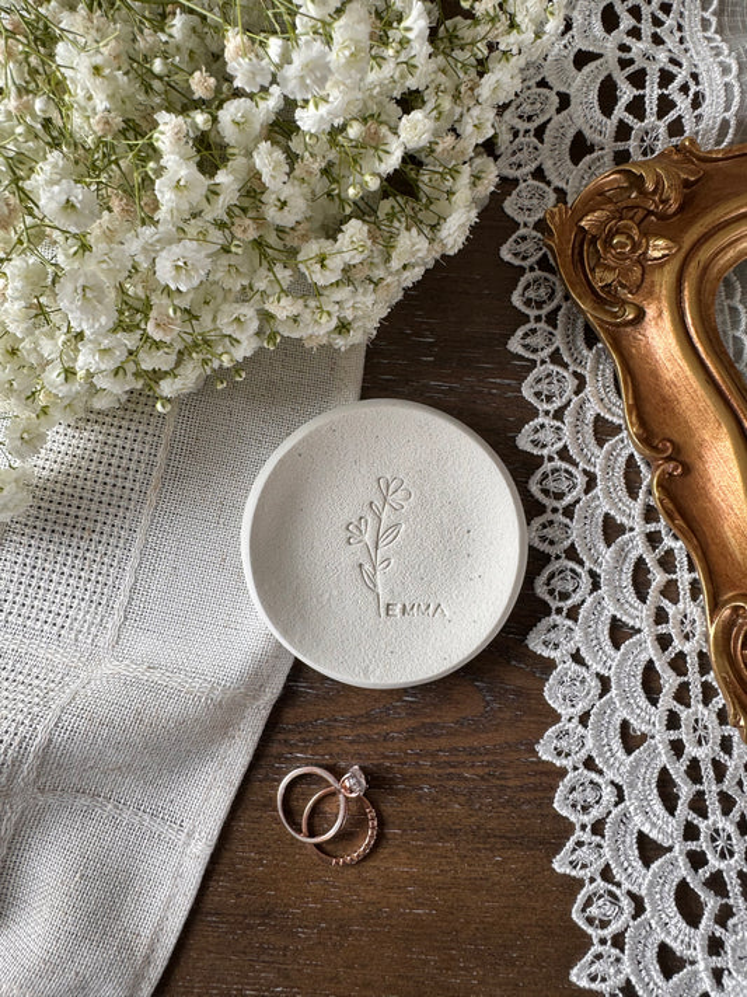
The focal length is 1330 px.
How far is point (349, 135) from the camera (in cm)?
28.3
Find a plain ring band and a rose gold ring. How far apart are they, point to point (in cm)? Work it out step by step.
Plain ring band: pixel (332, 787), depth ≈ 34.7 cm
Rose gold ring: pixel (360, 847), depth ≈ 34.7 cm
Offset across the image ≈ 1.7 cm
Depth offset = 34.7 - 34.7 = 0.0 cm
Distance = sqrt(offset across the image^2 + depth offset^2) = sqrt(1.7^2 + 0.0^2) = 1.7 cm
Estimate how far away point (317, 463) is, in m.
0.347
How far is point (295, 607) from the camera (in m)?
0.345
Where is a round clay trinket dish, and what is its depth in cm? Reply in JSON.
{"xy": [384, 544], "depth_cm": 34.9}
